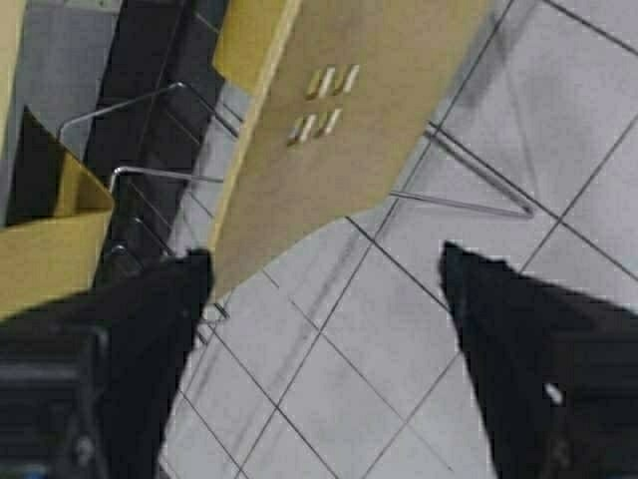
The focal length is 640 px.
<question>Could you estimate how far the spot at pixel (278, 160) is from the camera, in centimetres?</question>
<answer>Roughly 48.5 centimetres.</answer>
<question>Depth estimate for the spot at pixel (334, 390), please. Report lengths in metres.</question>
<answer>Around 1.557 metres.</answer>
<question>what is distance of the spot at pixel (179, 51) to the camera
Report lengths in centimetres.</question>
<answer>168.7 centimetres, roughly.</answer>
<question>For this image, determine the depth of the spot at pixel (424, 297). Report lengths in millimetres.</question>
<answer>I'd say 1366 millimetres.</answer>
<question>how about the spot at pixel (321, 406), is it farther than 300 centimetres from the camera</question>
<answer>No.</answer>
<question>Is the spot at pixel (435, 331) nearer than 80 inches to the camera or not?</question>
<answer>Yes.</answer>
